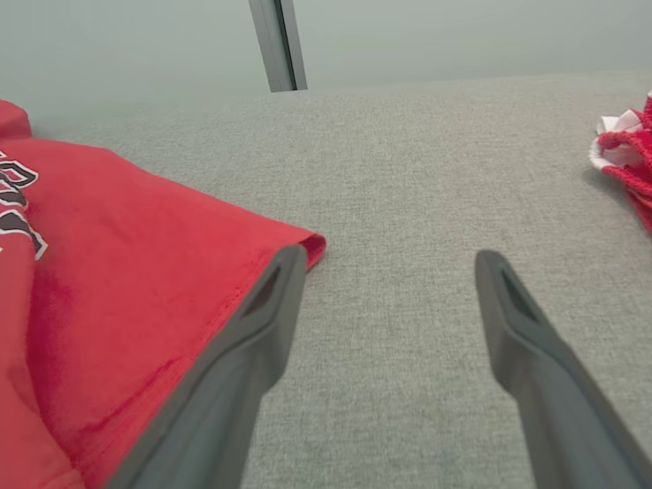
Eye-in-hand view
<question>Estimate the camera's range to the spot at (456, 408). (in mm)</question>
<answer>Its depth is about 158mm.</answer>
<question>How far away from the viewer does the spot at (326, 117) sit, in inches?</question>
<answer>Estimated at 14.4in.</answer>
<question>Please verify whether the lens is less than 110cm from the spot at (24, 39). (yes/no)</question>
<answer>Yes</answer>
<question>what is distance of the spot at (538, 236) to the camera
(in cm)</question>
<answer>Somewhere near 21.1cm.</answer>
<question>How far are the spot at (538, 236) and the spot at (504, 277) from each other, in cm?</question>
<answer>Roughly 14.1cm in a straight line.</answer>
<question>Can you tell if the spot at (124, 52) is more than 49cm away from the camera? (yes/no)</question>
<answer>Yes</answer>
